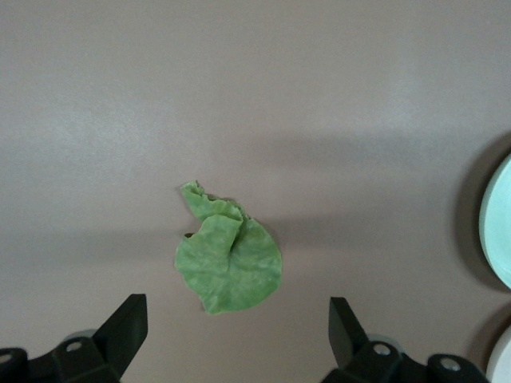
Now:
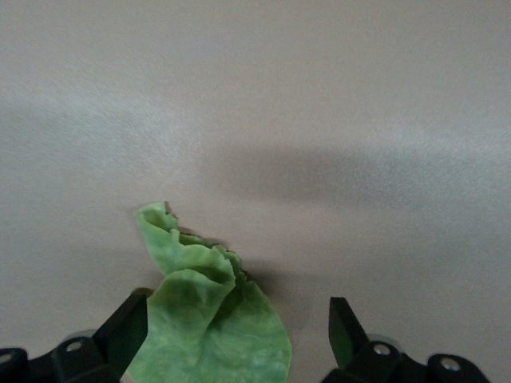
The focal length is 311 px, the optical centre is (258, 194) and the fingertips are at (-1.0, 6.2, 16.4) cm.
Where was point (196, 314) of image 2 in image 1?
[223, 240]
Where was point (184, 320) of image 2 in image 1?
[217, 244]
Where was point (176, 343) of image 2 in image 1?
[213, 260]
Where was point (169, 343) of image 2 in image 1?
[210, 261]
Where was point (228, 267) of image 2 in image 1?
[237, 212]
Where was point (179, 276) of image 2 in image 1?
[210, 219]
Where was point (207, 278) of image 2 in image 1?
[227, 218]
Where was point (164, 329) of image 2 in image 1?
[206, 253]
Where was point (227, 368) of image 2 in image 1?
[245, 271]
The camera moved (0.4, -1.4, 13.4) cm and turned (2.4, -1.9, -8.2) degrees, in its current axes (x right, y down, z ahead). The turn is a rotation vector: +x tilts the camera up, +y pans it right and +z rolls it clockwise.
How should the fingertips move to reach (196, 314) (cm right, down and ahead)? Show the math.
Match in image 1: (223, 240)
Lens distortion: small
Corrected for the turn = (223, 240) rotated by (-2.4, 1.9, 8.2) degrees = (226, 248)
Disparity in y = 248 − 314 = -66 px
Pixels from centre = 248 − 194 = 54 px
Depth = (focal length × move down − pixels from centre × move ahead) / disparity = (311 × (-1.4) − 54 × 13.4) / (-66) = (-435.4 − 723.6) / (-66) = -1159 / (-66) = 17.6 cm
Right of the camera = (x − centre x) × depth / focal length = (196 − 258) × 17.6 / 311 = -3.5 cm
Down from the camera = (y − centre y) × depth / focal length = (314 − 194) × 17.6 / 311 = 6.8 cm
Offset = (right, down, depth) − fingertips = (-3.5, 6.8, 17.6) − (-1.0, 6.2, 16.4) = (-2.5, 0.6, 1.2) cm
Between the fingers? maybe
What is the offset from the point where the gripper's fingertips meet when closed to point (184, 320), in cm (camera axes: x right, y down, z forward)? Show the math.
Match in image 1: (217, 244)
Lens distortion: small
Corrected for the turn = (217, 244) rotated by (-2.4, 1.9, 8.2) degrees = (220, 252)
Disparity in y = 252 − 320 = -68 px
Pixels from centre = 252 − 194 = 58 px
Depth = (focal length × move down − pixels from centre × move ahead) / disparity = (311 × (-1.4) − 58 × 13.4) / (-68) = (-435.4 − 777.2) / (-68) = -1212.6 / (-68) = 17.8 cm
Right of the camera = (x − centre x) × depth / focal length = (184 − 258) × 17.8 / 311 = -4.2 cm
Down from the camera = (y − centre y) × depth / focal length = (320 − 194) × 17.8 / 311 = 7.2 cm
Offset = (right, down, depth) − fingertips = (-4.2, 7.2, 17.8) − (-1.0, 6.2, 16.4) = (-3.2, 1.0, 1.4) cm
Between the fingers? maybe
